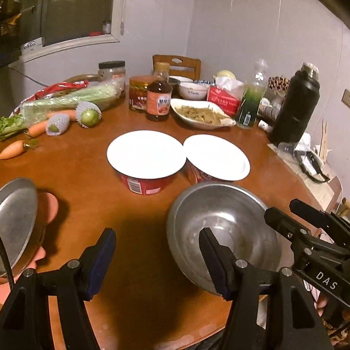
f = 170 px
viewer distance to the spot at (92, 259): 3 in
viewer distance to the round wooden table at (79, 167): 10 in
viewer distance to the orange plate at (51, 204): 6 in
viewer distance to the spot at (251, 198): 8 in
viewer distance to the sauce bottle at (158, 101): 14 in
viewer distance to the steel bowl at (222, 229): 8 in
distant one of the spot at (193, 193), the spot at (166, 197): the spot at (166, 197)
